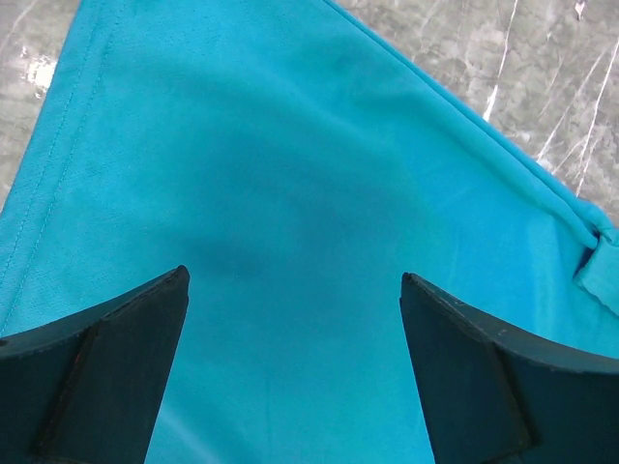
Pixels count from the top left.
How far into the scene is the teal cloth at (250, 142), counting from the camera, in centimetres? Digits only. 20.9
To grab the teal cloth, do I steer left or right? left
